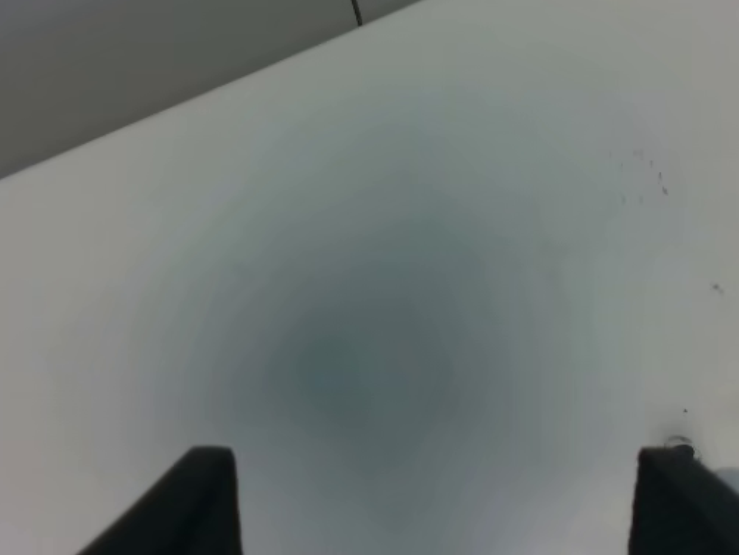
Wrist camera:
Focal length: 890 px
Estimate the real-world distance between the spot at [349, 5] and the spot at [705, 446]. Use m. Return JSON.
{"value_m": 0.307}

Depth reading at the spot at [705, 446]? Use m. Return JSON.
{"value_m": 0.341}

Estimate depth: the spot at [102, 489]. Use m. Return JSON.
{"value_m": 0.368}

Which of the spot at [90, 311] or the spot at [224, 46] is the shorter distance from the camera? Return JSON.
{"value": "spot at [90, 311]"}

